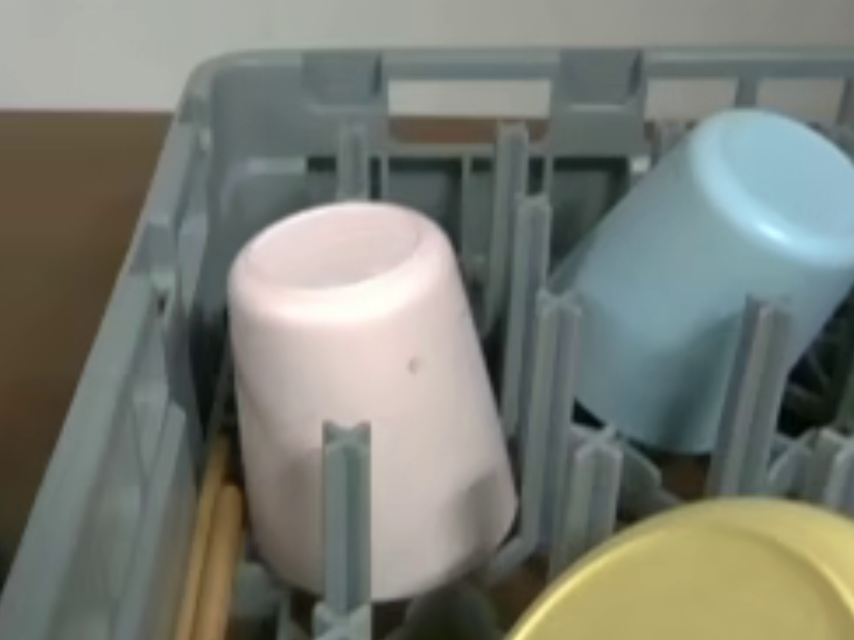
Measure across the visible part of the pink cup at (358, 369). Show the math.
Actual size ~ 10.1 cm
Edges: (329, 209), (400, 597)
Apparent size = sqrt((400 - 329)**2 + (597 - 209)**2) = 394 px
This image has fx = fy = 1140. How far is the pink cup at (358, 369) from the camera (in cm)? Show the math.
Depth = focal length * actual size / apparent size = 1140 * 10.1 / 394 = 29.2 cm
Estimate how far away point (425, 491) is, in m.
0.28
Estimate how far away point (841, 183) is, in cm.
31.0
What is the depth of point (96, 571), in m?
0.23
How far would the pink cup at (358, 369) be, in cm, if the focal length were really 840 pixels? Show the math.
Depth = focal length * actual size / apparent size = 840 * 10.1 / 394 = 21.5 cm
